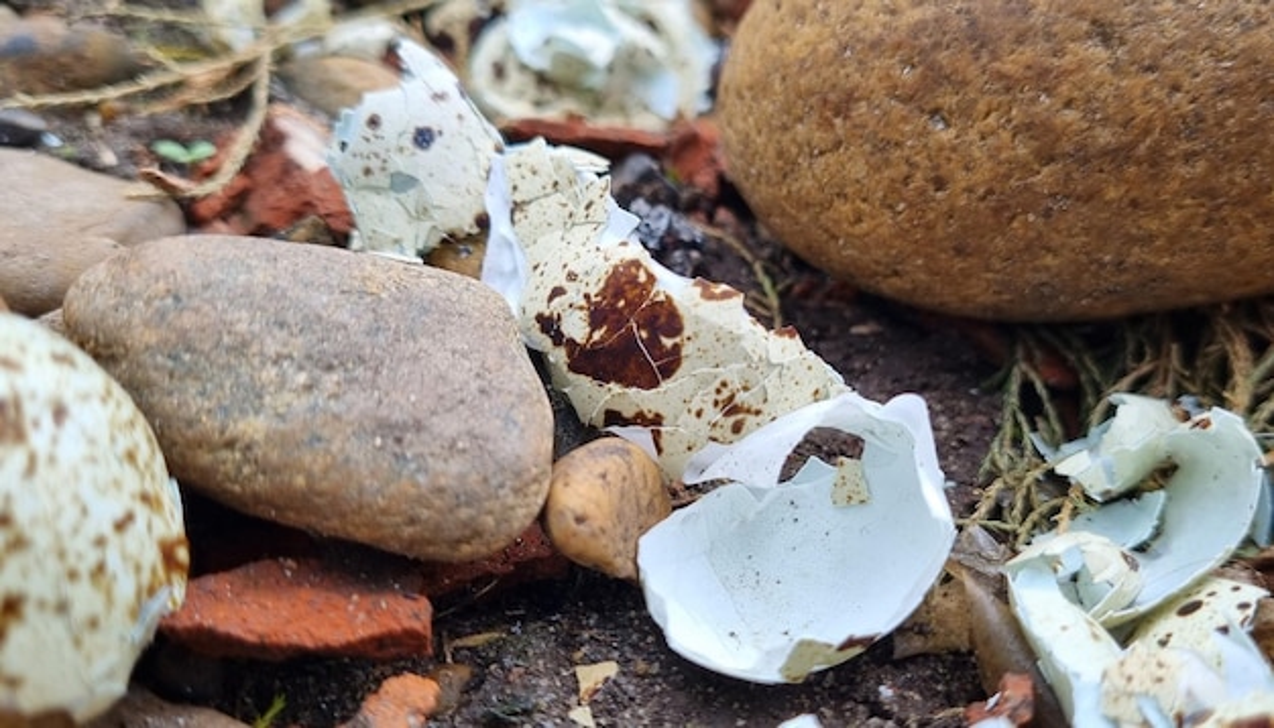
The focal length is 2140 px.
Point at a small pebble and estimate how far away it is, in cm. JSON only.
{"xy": [605, 505], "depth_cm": 16.8}
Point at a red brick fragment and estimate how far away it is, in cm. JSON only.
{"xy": [304, 611], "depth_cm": 16.2}
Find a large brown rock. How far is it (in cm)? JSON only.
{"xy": [328, 387], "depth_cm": 16.3}
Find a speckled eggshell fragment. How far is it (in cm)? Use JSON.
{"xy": [640, 322], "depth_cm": 18.0}
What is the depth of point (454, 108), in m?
0.197
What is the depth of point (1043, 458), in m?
0.194
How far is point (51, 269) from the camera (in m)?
0.185
